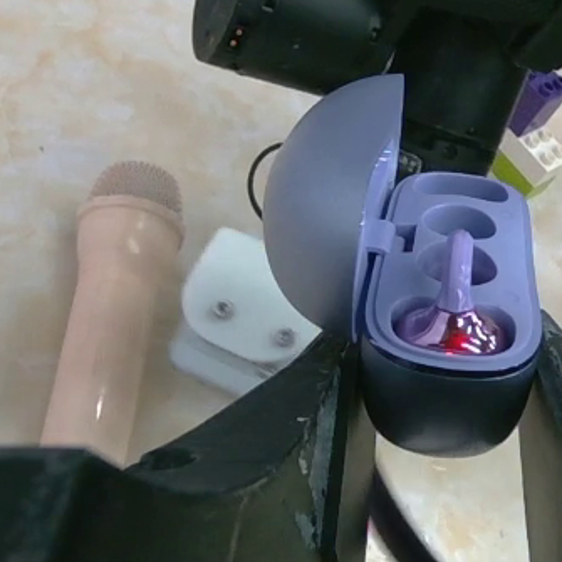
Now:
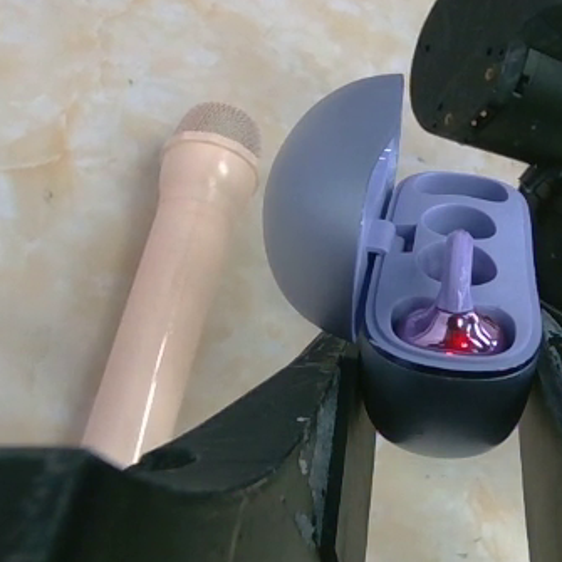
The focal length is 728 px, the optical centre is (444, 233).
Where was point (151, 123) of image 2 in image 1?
[68, 189]
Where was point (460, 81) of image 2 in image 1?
moved
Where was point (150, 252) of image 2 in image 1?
[72, 328]
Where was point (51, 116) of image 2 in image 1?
out of view
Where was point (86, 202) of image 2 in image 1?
[5, 282]
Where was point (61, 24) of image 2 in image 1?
out of view
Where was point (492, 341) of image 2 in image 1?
moved
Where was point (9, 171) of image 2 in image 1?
out of view
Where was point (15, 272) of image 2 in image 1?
out of view
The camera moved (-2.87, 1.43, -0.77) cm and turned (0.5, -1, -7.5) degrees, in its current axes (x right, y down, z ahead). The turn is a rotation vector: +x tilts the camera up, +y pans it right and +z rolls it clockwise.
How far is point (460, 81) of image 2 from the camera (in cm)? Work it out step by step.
In image 1: it moved, so can't triangulate
Depth by eye: about 22.8 cm
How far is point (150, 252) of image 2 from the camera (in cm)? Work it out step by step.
In image 1: (72, 328)
Lens distortion: small
Corrected for the turn = (72, 328) rotated by (-0.5, 1, 7.5) degrees = (78, 285)
Parallax in x = 78 - 150 = -72 px
Pixels from centre = 78 - 444 = -366 px
Depth = (focal length * move right - pixels from centre * move ahead) / parallax = (728 * (-2.87) - (-366) * (-0.77)) / (-72) = (-2089.36 - 281.82) / (-72) = -2371.18 / (-72) = 32.9 cm
